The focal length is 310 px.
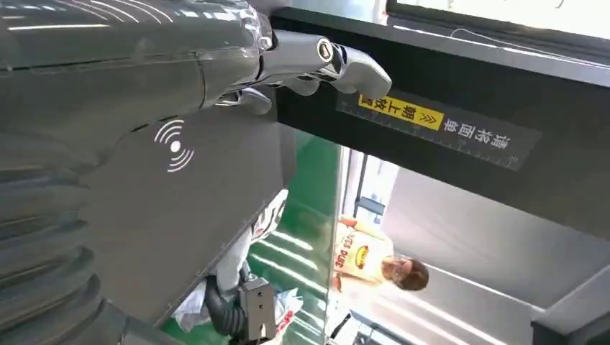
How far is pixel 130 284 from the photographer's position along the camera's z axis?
11.90 inches

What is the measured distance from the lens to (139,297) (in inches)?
12.56

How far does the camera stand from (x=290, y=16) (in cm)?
35.0

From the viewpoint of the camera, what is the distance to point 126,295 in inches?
11.85

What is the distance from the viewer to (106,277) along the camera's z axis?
0.273 meters

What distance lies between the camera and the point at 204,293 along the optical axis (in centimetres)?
47.1

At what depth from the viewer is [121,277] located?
289mm

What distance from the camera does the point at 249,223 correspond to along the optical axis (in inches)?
19.49

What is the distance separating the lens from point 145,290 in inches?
12.78
